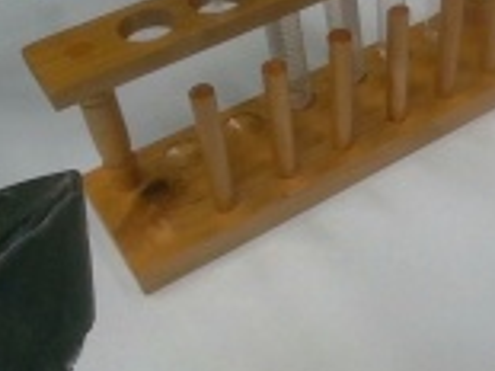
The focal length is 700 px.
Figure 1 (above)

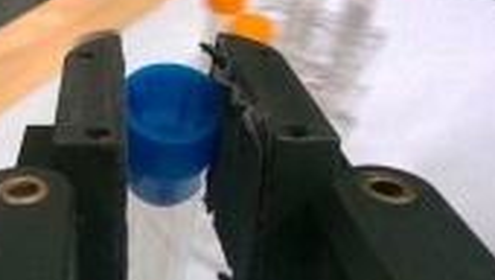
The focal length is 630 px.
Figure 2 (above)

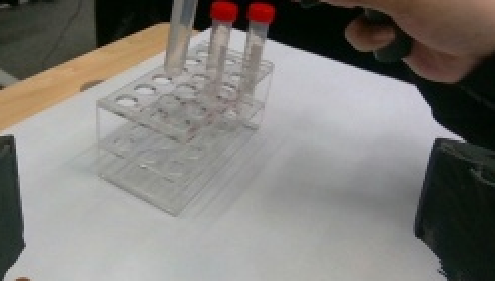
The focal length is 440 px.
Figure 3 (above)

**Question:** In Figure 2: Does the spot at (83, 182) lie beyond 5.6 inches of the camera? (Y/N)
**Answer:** N.

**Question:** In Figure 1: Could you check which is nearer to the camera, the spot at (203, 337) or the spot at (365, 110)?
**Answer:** spot at (203, 337)

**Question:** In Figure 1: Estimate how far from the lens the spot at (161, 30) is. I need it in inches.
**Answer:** 10.9

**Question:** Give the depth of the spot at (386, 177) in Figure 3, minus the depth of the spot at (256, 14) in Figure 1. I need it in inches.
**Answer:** 5.9

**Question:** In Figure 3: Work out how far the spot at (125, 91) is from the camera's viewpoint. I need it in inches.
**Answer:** 13.1

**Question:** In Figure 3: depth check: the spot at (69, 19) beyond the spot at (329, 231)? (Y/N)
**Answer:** Y.

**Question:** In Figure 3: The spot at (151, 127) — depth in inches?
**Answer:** 11.8

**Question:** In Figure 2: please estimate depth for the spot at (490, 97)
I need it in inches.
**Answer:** 19.2

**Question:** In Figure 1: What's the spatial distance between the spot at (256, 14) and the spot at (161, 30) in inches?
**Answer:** 1.5

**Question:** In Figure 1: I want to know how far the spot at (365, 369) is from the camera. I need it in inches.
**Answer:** 9.8

